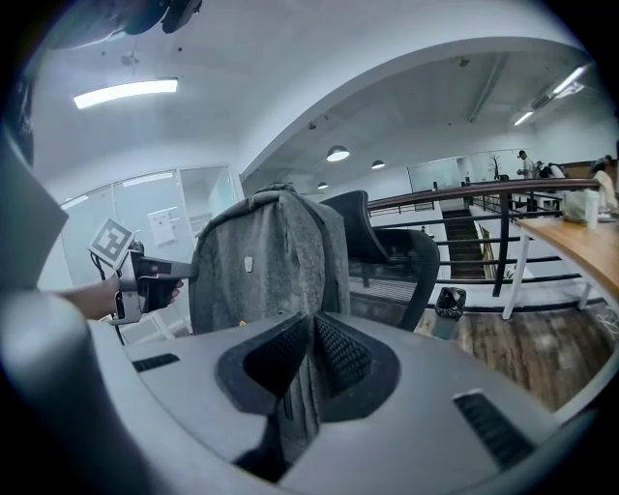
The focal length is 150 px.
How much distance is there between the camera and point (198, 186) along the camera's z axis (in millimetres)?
2149

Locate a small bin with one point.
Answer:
[447, 301]

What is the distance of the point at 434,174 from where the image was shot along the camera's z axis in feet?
13.918

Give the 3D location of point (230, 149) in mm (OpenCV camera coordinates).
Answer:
(-1561, -1849, 2338)

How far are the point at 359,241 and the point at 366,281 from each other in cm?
12.2

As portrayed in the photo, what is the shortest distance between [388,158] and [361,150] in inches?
42.34

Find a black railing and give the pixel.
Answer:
[504, 193]

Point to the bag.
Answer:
(260,260)

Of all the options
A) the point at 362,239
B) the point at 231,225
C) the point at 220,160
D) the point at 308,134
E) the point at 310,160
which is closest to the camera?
the point at 231,225

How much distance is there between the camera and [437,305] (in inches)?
29.09

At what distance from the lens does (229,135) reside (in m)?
2.270

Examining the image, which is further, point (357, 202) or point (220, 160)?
point (220, 160)

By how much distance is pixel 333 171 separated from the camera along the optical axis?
6.217m

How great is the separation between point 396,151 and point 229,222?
6.221 m

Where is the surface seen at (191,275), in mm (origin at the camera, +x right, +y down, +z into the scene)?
(-224, 58, 228)

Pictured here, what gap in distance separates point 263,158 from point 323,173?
4.914 metres

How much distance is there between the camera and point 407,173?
15.516 ft

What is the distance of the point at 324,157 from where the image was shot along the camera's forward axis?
5.071 m

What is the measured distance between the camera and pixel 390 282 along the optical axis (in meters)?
0.303

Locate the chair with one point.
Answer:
(386, 252)

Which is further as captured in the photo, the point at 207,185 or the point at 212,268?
the point at 207,185
